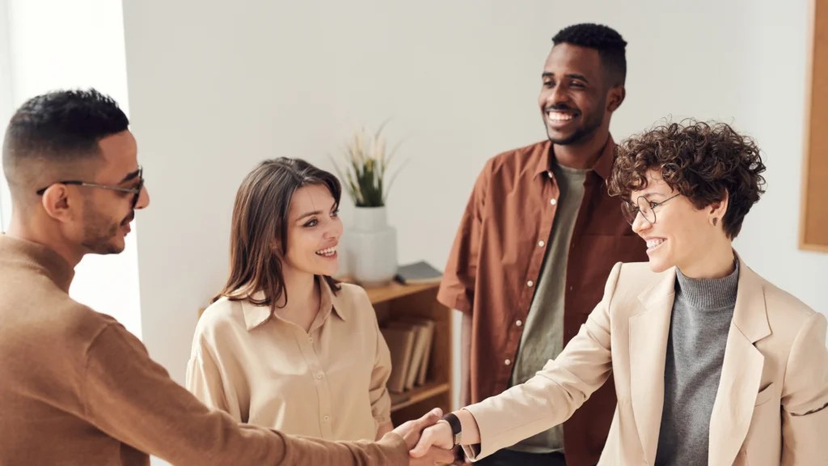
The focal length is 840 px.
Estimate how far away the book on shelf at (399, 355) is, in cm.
355.1
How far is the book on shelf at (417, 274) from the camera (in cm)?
368.6
